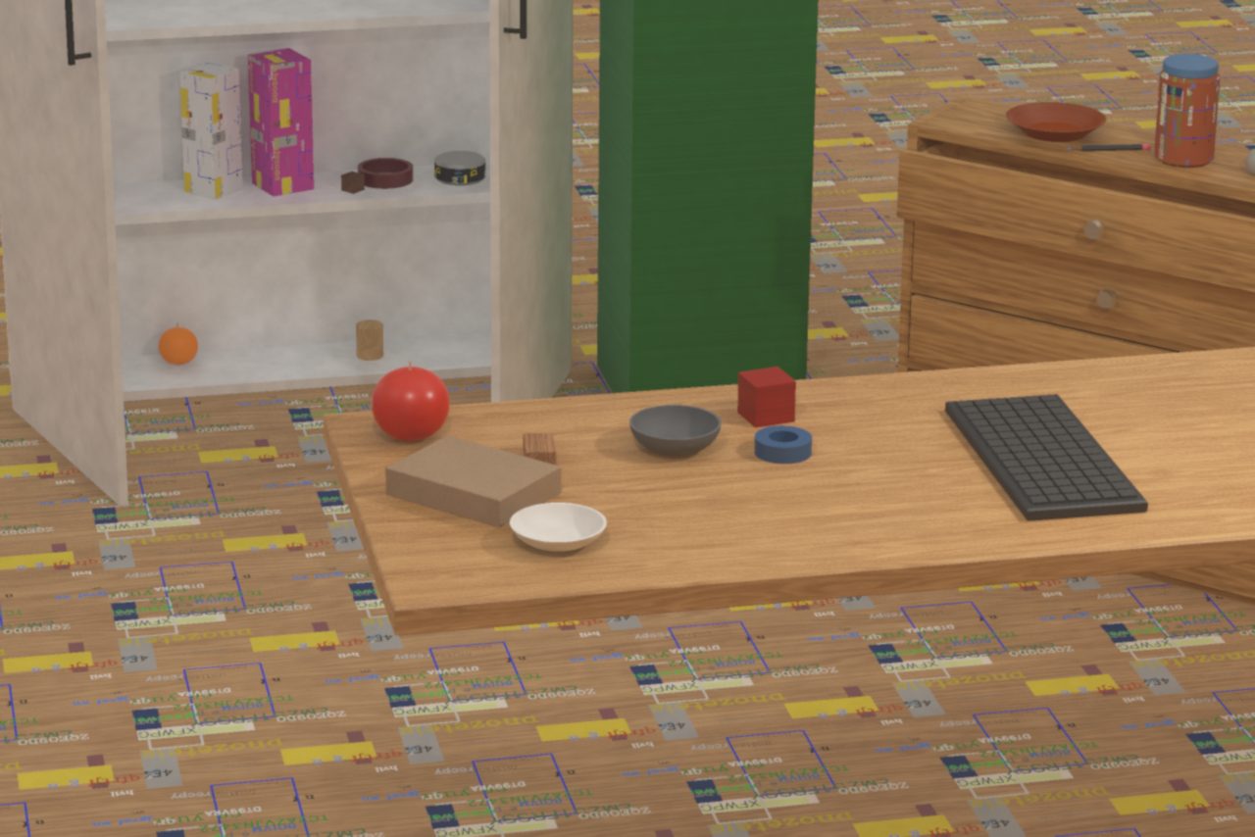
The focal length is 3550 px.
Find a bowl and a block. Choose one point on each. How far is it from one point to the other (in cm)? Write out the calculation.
Bowl: at (558, 525), depth ≈ 360.9 cm
Block: at (767, 397), depth ≈ 385.9 cm
Offset across the image ≈ 25.8 cm
Depth offset = 385.9 − 360.9 = 25.0 cm
Distance = √(offset across the image² + depth offset²) = √(25.8² + 25.0²) = 35.9 cm
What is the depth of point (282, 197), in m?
5.76
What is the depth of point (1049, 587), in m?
5.17
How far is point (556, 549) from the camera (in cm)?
354.1
